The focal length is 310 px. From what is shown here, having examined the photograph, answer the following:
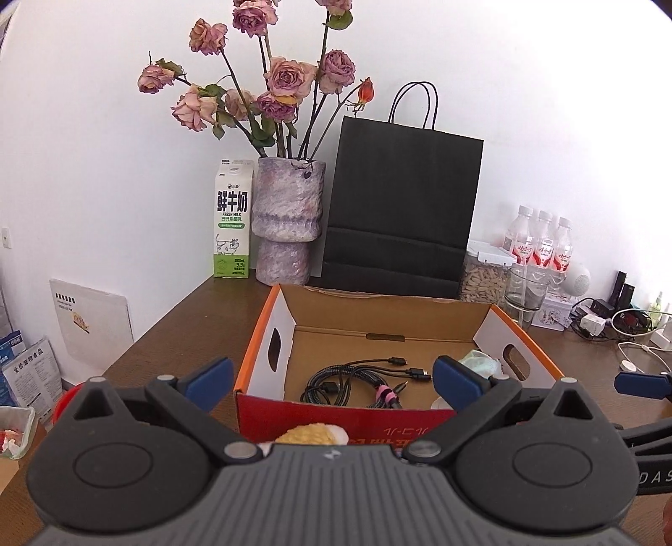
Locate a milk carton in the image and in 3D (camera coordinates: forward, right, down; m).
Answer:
(232, 221), at (0.563, -0.191, -0.114)

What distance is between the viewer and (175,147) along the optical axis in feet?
2.008

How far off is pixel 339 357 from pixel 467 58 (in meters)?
0.640

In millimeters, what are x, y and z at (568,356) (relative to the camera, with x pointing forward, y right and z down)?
(432, 420, 134)

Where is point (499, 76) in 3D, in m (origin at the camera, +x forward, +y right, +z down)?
(0.498, 0.358, -0.441)

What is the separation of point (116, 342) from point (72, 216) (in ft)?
1.403

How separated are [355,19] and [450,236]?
0.499m

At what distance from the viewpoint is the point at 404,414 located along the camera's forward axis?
0.217 metres

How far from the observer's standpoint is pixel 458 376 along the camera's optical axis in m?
0.111

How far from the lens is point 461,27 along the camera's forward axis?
0.468 metres

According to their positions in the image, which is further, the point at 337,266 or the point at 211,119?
the point at 337,266

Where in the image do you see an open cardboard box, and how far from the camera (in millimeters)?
(336, 416), 216 millimeters

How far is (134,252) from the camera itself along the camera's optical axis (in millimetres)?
712

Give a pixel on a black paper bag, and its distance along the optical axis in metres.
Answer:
[398, 210], 0.519 metres

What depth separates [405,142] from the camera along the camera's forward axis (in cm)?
48.5

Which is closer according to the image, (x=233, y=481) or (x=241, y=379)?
(x=233, y=481)

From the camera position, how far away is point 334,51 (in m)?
0.378

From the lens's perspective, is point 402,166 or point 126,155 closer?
point 402,166

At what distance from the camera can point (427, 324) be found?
0.446m

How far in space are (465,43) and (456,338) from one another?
0.603m

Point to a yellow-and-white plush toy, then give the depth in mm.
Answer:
(310,434), 195 mm
